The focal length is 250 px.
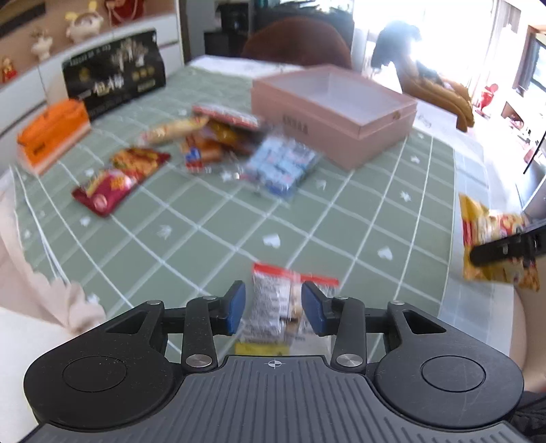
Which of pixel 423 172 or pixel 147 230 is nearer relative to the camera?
pixel 147 230

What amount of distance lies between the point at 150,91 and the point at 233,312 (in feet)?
1.94

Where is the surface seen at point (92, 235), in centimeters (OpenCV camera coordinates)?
(-19.8, 1.1, 23.0)

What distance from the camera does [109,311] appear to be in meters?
0.18

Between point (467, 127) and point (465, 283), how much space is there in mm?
1888

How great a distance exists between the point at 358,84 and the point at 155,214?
1.351 feet

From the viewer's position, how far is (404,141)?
0.37 m

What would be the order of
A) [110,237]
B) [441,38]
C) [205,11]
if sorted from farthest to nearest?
[441,38] → [205,11] → [110,237]

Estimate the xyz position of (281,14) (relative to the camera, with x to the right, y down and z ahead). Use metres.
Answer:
(0.070, -1.835, 1.653)

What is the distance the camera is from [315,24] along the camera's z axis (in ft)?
2.80

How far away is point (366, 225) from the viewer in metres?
0.25

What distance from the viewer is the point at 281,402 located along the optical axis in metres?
0.05

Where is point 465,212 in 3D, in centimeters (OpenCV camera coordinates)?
(16.6, -1.1, 17.5)

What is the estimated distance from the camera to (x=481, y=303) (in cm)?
18.7

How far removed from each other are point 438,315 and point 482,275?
5.4cm

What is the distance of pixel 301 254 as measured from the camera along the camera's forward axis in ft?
0.74

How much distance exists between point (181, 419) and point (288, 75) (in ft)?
1.49

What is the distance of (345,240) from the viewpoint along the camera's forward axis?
23.6 cm

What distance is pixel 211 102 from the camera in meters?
0.43

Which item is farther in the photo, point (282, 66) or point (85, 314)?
point (282, 66)

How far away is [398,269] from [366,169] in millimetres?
148

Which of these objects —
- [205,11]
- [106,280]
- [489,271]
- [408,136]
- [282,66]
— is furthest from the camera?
[205,11]

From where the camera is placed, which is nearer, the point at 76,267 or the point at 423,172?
the point at 76,267
